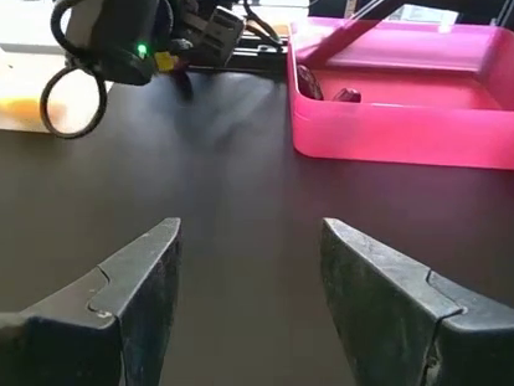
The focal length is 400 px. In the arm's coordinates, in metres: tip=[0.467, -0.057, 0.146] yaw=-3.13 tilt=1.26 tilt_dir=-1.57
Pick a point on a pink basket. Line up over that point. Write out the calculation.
Pink basket: at (488, 113)
Spot straight below the gripper: below the picture
Gap right in the picture ≈ 0.211 m
Gap up in the picture ≈ 0.208 m
Picture right, in the arm's axes = (cos(yaw), sin(yaw)) = (cos(-3.13), sin(-3.13)) = (-1.000, -0.012)
Picture up, in the arm's axes = (-sin(yaw), cos(yaw)) = (0.012, -1.000)
Move = gap right × picture right + gap up × picture up = 0.211 × (-1.000, -0.012) + 0.208 × (0.012, -1.000) = (-0.209, -0.211) m
Goal = tip + move = (0.467, -0.057) + (-0.209, -0.211) = (0.258, -0.268) m
Length of the move = √((-0.209)² + (-0.211)²) = 0.297 m
Lined up to begin with (within 0.02 m)? 0.297 ≥ 0.02, so no
